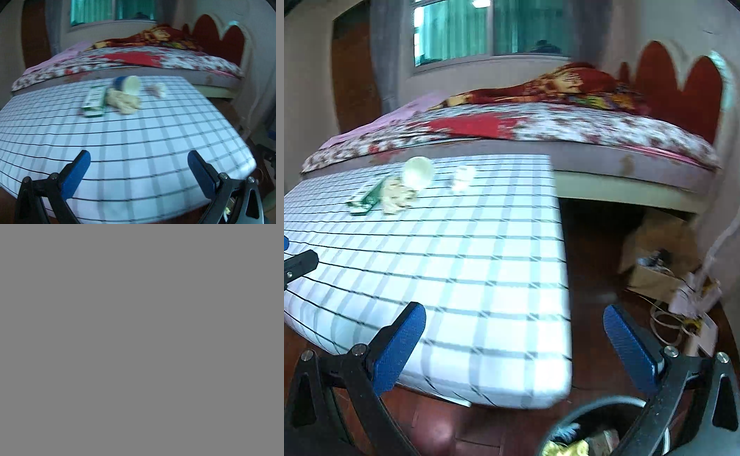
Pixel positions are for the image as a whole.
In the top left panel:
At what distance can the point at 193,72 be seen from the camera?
615 millimetres

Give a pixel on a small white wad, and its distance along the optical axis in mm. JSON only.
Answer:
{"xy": [157, 89], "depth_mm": 372}

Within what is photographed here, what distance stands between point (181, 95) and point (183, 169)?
28.0 cm

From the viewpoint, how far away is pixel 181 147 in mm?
216

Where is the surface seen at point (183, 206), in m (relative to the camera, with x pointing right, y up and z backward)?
(0.073, -0.147, -0.126)

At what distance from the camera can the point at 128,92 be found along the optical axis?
1.175ft

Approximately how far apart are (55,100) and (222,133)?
574 mm

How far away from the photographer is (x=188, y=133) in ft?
0.803

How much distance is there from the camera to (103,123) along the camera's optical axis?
280 mm

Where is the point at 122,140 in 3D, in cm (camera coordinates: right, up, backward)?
(-3.2, -5.9, -23.6)

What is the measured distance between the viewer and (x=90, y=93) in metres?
0.333

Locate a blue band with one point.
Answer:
[118, 82]

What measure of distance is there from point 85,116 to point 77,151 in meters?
0.116

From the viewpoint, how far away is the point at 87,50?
3.545ft

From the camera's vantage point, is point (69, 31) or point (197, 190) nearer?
point (197, 190)

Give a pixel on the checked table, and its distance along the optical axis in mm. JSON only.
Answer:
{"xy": [141, 137], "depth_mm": 243}

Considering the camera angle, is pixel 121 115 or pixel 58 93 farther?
pixel 58 93

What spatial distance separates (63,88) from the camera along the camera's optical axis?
1.520ft

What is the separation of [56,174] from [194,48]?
157.3cm

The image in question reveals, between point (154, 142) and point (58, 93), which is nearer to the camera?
point (154, 142)

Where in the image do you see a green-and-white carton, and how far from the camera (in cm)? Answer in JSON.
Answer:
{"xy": [94, 102], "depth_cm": 29.0}

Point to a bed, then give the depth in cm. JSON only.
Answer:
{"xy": [160, 61], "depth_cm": 58.1}
